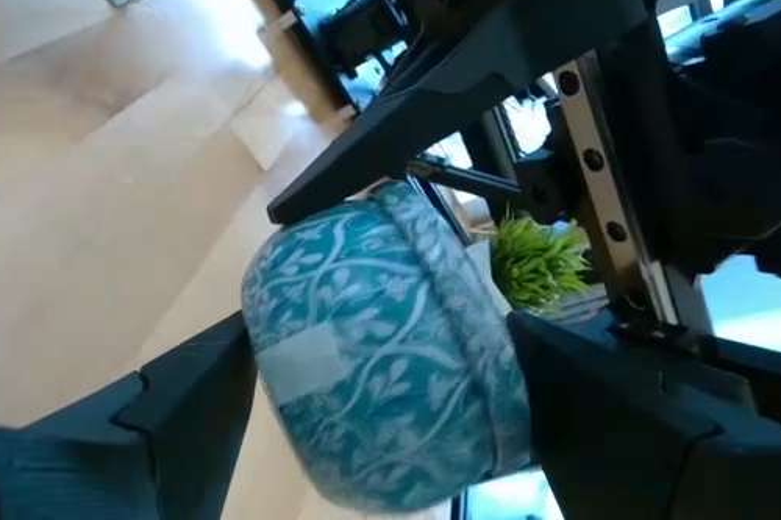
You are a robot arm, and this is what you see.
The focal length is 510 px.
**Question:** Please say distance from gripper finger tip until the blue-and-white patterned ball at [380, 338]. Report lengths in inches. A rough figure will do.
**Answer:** 1 in

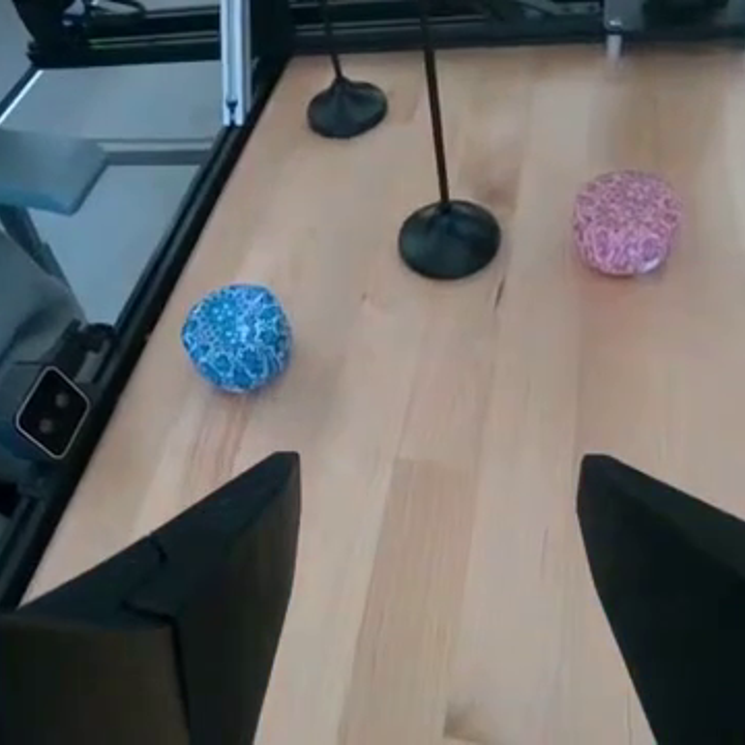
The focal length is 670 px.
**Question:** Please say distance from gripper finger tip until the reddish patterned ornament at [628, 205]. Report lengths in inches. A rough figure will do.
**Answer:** 13 in

